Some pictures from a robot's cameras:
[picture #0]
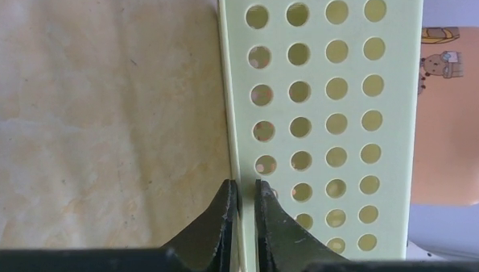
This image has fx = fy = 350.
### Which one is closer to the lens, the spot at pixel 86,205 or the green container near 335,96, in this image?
The green container near 335,96 is nearer.

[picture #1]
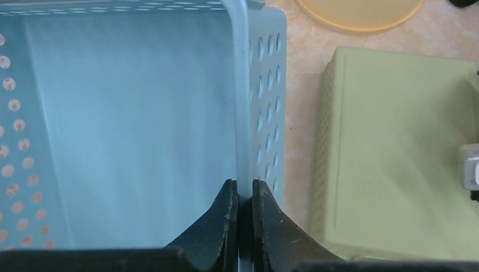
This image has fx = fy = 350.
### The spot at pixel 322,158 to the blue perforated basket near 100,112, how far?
I get 11.8 inches.

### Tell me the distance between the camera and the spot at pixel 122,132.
Its depth is about 8.8 inches.

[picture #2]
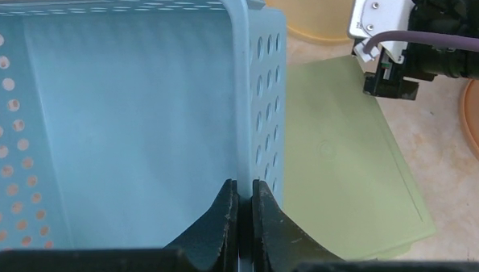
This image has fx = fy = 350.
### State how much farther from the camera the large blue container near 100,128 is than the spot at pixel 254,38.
It's 4.3 inches deeper.

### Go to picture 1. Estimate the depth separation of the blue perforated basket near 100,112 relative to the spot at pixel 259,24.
I'd say 3.9 inches.

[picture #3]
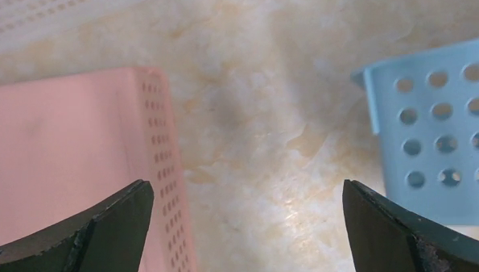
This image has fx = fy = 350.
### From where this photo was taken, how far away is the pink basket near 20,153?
That's 10.6 inches.

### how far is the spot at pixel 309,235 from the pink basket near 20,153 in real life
Looks like 10.6 inches.

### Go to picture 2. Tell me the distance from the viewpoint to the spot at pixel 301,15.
Estimated at 22.5 inches.

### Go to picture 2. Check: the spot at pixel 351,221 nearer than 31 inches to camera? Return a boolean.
True

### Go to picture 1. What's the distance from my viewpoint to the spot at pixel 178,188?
Roughly 8.8 inches from the viewpoint.

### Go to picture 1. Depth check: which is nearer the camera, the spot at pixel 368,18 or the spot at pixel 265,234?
The closer one is the spot at pixel 265,234.

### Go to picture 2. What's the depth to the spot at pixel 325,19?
22.2 inches.

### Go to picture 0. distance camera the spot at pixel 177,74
Roughly 10.8 inches.

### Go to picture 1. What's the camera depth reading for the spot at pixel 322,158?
17.6 inches from the camera.

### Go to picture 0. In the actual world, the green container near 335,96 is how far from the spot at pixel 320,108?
Looks like 0.3 inches.

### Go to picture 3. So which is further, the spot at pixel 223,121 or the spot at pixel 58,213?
The spot at pixel 223,121 is farther.

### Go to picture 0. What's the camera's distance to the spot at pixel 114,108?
Roughly 8.7 inches from the viewpoint.

